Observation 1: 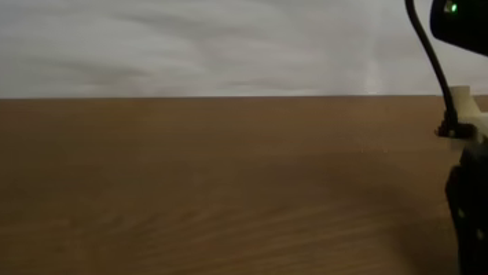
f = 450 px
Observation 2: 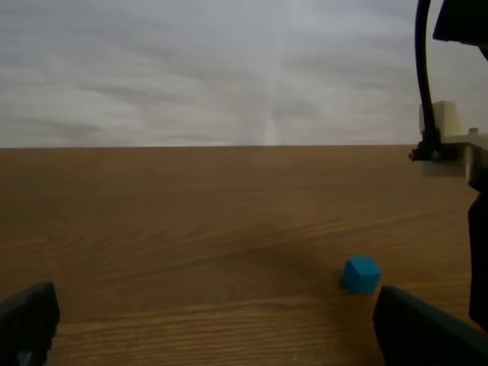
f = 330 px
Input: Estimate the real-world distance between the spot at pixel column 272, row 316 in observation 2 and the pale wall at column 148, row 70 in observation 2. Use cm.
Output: I'd say 44.2 centimetres.
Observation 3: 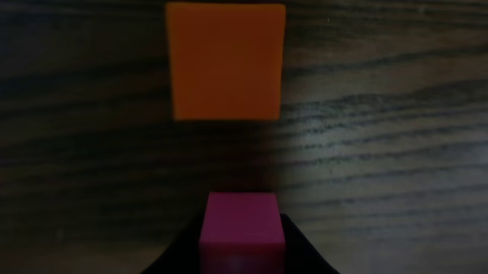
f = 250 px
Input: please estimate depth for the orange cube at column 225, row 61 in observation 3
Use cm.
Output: Somewhere near 5.6 centimetres.
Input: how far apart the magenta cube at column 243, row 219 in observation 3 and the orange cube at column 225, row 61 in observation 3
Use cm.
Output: Straight line: 5.2 centimetres.
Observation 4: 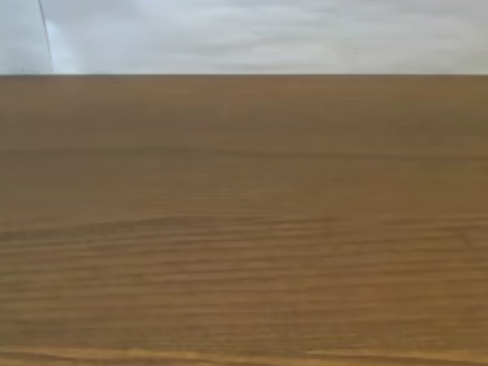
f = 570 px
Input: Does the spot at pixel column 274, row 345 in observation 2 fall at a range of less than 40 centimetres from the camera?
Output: yes
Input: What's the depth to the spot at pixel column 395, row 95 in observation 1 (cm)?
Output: Depth: 66.4 centimetres.
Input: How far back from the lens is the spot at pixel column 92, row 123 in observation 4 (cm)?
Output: Somewhere near 52.7 centimetres.
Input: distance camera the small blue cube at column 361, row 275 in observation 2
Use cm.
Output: Roughly 34.8 centimetres.
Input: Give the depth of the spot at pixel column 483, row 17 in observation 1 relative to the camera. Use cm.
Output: Looks like 23.5 centimetres.
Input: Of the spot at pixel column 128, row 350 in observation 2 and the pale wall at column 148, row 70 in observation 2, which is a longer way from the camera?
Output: It's the pale wall at column 148, row 70 in observation 2.
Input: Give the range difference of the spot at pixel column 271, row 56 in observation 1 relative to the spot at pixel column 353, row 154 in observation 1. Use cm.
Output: It's 11.9 centimetres farther away.
